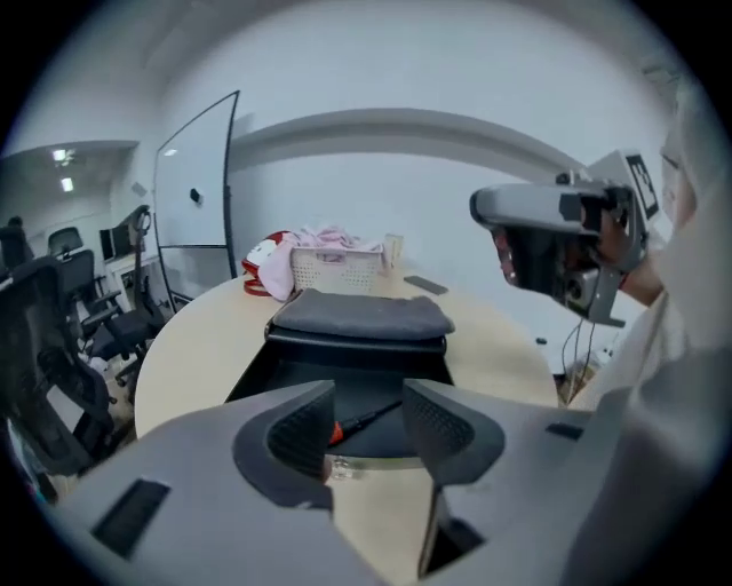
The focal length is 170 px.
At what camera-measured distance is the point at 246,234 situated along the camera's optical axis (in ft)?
3.323

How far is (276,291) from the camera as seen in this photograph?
413mm

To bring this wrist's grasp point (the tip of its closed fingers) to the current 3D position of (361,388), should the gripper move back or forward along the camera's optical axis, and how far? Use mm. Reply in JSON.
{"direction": "forward", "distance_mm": 106}

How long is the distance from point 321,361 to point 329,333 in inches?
1.98

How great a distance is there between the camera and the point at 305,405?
0.254 ft

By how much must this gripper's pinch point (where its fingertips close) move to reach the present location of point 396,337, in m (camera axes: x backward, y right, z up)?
(-0.104, 0.028, -0.003)

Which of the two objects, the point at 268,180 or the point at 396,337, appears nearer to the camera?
the point at 396,337

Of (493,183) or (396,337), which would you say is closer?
(396,337)

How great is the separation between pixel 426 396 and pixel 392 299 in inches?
9.09

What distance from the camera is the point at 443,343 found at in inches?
8.12

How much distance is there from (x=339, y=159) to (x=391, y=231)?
465 mm

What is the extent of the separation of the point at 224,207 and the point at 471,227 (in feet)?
4.017

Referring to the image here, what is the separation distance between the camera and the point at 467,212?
2.336 ft

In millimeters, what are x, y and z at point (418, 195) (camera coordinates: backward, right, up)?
(-738, 238, 462)

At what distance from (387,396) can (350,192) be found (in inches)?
34.65

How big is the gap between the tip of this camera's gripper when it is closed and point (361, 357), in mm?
116

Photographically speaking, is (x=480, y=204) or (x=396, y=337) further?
(x=396, y=337)

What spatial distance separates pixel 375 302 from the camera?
0.958ft

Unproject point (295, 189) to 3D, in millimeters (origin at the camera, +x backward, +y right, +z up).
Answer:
(-844, -405, 580)

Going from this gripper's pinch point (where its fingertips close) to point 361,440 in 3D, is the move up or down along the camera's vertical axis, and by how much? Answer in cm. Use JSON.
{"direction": "down", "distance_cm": 10.5}

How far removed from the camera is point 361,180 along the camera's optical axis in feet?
2.508

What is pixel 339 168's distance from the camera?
2.501 ft

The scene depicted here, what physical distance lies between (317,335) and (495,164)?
1.016 meters

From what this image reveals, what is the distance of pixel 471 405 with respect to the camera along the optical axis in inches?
2.47

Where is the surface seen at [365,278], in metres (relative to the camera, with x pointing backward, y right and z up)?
(-0.429, -0.006, 0.035)

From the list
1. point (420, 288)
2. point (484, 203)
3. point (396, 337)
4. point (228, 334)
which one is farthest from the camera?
point (420, 288)

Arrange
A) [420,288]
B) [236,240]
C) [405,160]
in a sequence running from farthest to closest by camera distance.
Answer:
1. [236,240]
2. [405,160]
3. [420,288]
